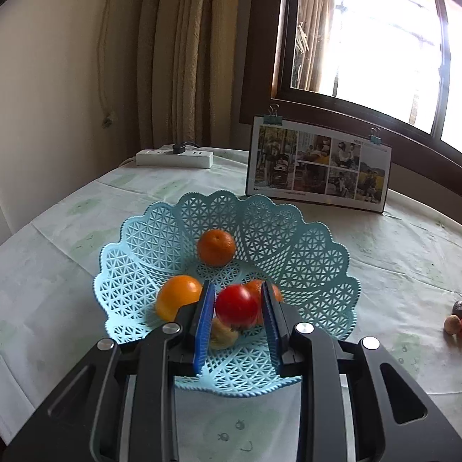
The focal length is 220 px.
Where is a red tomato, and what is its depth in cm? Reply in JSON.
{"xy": [235, 304], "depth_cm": 12.1}
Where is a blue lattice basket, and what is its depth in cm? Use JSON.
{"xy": [296, 254], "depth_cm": 22.7}
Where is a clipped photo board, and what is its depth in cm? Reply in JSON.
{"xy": [296, 161], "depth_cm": 35.6}
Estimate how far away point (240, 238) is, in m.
0.26
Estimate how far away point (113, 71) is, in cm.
52.7
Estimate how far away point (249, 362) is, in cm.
13.6
